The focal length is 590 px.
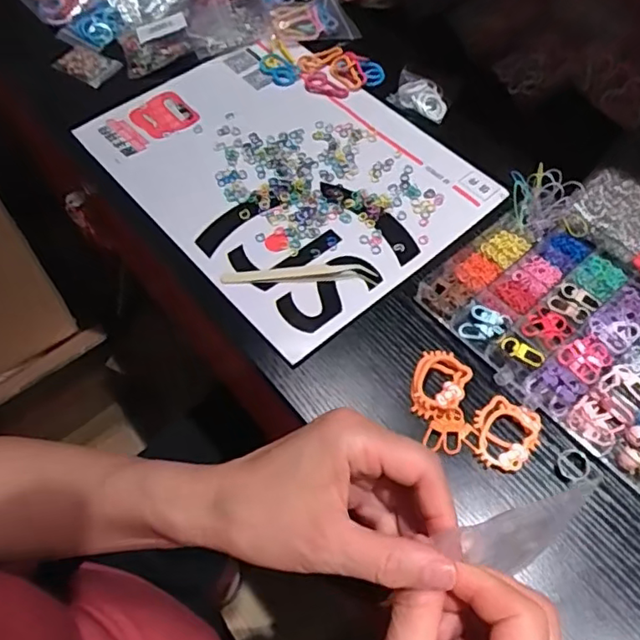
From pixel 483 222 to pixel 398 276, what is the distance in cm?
8.9

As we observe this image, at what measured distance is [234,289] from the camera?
0.463 metres

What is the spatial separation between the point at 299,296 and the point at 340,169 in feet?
0.457

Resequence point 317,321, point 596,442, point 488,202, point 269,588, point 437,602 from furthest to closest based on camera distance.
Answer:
point 269,588, point 488,202, point 317,321, point 596,442, point 437,602

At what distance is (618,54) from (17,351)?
37.37 inches

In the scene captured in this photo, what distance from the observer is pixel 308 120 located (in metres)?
0.557

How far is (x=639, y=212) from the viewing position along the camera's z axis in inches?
18.40

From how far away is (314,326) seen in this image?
1.438 feet

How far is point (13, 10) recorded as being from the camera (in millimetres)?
654

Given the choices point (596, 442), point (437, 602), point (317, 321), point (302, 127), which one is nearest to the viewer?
point (437, 602)

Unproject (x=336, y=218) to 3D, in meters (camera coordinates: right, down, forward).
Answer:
(0.014, -0.085, 0.495)

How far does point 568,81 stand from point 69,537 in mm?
550

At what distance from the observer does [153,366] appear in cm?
97.3

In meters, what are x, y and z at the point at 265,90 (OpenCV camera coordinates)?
(-0.054, -0.228, 0.589)

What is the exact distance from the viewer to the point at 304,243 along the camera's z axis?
488mm

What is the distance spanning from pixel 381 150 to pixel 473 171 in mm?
85

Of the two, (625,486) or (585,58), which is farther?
(585,58)

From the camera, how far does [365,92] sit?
1.895 feet

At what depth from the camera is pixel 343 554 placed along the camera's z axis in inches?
10.16

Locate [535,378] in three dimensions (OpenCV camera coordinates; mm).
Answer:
(151, 41, 403)

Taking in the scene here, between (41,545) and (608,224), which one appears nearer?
(41,545)

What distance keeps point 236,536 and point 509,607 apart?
0.125 metres

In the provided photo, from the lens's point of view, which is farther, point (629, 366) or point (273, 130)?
point (273, 130)
